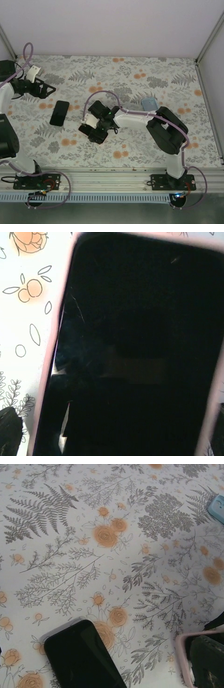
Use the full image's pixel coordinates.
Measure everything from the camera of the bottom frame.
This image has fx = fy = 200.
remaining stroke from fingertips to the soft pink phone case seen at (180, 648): 6.0 inches
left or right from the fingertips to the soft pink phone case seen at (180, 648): Right
